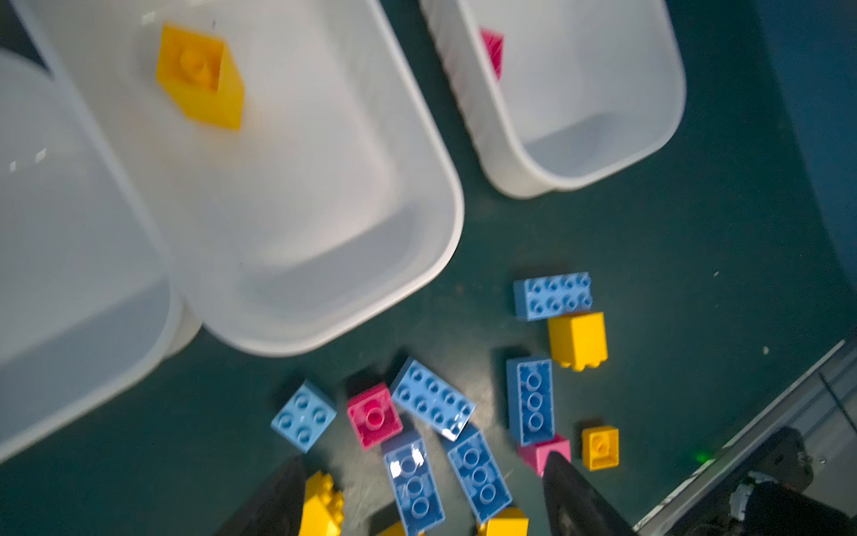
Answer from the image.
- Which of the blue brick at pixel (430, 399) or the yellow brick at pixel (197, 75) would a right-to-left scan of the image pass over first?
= the blue brick
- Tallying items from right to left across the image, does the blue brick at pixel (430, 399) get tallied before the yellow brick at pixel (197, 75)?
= yes
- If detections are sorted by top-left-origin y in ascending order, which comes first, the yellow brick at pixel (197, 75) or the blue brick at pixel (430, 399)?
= the yellow brick
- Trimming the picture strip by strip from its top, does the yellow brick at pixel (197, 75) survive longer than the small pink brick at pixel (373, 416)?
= no
